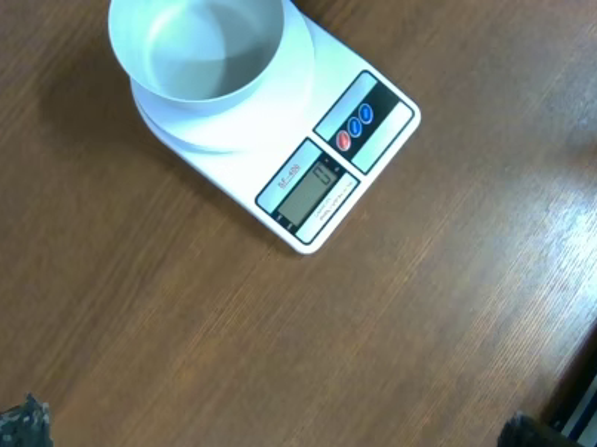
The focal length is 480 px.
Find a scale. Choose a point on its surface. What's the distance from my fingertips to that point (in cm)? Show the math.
Where the fingertips would meet: pixel (275, 437), depth ≈ 9.5 cm
Scale: pixel (298, 165), depth ≈ 37.7 cm
Forward = object depth − fingertip depth = 37.7 − 9.5 = 28.2 cm
Right of the fingertips ≈ 1.5 cm
Down from the fingertips ≈ -11.4 cm
Straight-line distance = √(forward² + right² + down²) = √(28.2² + 1.5² + (-11.4)²) = 30.5 cm
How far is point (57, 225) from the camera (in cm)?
39.3
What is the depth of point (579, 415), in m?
0.356
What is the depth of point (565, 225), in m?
0.393
